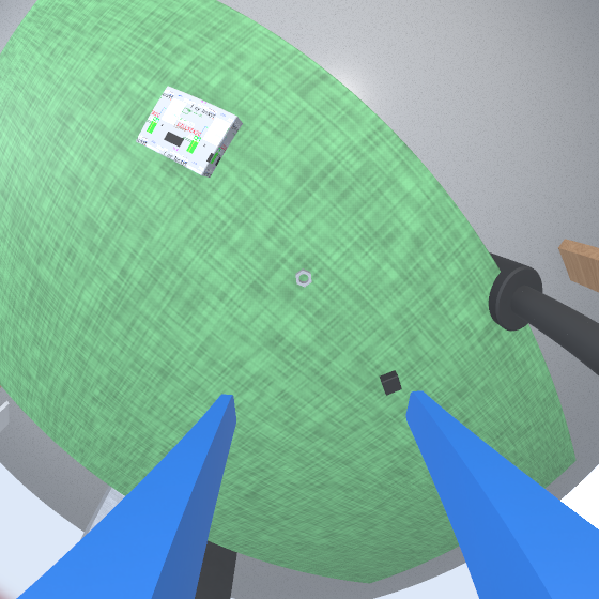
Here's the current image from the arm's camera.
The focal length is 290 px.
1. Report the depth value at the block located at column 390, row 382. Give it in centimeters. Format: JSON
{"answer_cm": 33.7}
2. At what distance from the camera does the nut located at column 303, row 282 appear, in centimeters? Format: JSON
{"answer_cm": 30.6}
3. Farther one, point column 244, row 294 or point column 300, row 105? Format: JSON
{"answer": "point column 244, row 294"}
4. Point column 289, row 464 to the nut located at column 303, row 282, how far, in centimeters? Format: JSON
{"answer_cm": 30.1}
